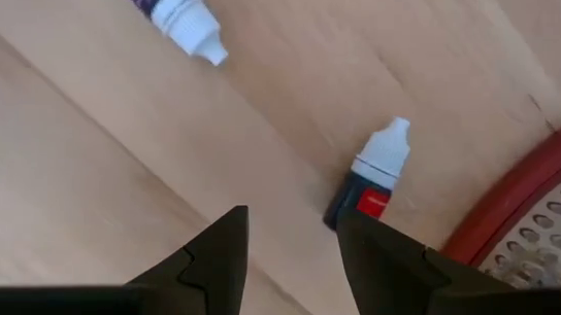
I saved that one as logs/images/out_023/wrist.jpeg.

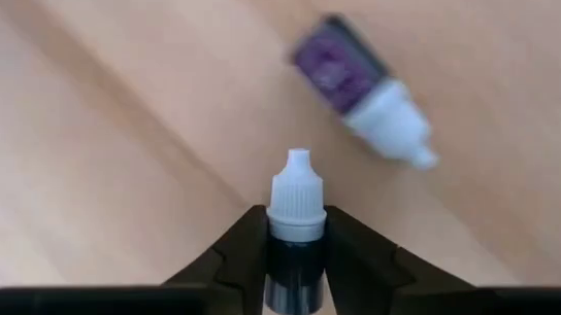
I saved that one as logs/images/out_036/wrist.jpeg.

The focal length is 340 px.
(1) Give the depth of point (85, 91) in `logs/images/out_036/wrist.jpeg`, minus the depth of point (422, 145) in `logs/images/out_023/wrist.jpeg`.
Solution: -0.032 m
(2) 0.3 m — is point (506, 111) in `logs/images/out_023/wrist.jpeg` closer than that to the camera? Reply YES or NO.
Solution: YES
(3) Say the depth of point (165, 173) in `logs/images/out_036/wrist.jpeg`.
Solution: 0.109 m
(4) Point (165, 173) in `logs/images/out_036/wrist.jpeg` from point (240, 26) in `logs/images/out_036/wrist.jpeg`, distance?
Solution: 0.052 m
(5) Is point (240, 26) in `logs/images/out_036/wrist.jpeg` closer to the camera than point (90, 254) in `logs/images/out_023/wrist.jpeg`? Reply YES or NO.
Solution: YES
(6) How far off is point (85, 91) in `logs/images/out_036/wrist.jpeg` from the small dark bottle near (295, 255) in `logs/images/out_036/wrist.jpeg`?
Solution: 0.086 m
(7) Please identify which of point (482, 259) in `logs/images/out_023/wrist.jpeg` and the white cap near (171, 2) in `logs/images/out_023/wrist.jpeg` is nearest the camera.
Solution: The white cap near (171, 2) in `logs/images/out_023/wrist.jpeg`
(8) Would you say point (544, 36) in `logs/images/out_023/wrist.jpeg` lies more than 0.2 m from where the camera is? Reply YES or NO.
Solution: NO
